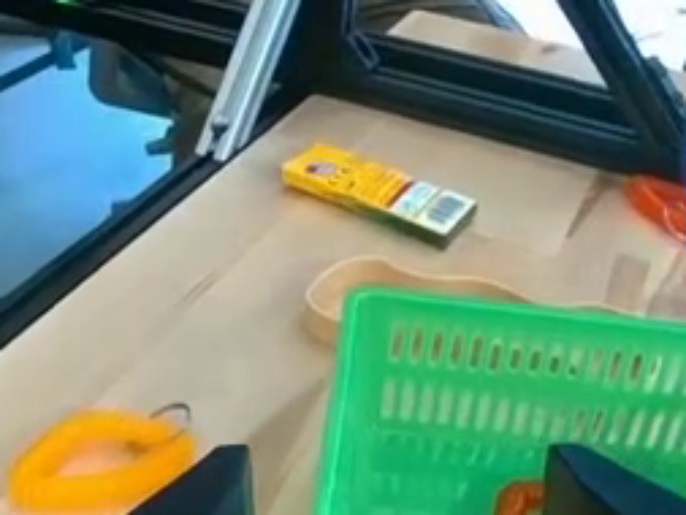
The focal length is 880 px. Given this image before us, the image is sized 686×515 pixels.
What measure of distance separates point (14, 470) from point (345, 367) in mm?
120

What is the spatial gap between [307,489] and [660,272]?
22.6cm

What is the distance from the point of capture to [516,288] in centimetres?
41.3

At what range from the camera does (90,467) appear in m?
0.300

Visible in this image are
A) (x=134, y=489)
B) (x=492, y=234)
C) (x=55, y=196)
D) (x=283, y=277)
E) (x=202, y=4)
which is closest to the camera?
(x=134, y=489)

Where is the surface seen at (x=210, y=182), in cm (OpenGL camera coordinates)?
(-7.0, 3.9, -47.0)

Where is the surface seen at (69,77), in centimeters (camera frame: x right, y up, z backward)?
(-80.6, 52.6, -261.7)

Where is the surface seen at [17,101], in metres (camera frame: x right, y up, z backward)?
(-0.901, 0.428, -2.455)

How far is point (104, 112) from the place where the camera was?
2.446 m

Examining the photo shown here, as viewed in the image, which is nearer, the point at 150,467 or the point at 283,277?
the point at 150,467

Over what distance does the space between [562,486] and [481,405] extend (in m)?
0.227

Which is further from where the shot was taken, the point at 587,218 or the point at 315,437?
the point at 587,218

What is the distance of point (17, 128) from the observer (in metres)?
2.332

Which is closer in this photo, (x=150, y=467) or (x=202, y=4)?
(x=150, y=467)

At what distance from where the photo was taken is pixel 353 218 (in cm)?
45.3

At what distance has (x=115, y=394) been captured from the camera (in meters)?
0.335

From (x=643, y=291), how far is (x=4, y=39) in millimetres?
2803

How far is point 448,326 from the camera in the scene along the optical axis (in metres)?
0.308

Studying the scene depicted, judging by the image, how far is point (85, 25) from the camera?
63.7 cm

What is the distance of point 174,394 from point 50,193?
1850 millimetres

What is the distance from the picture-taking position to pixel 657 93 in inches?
19.33

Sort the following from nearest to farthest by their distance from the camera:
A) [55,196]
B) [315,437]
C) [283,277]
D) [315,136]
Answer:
[315,437] → [283,277] → [315,136] → [55,196]

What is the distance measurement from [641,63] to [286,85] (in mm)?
213
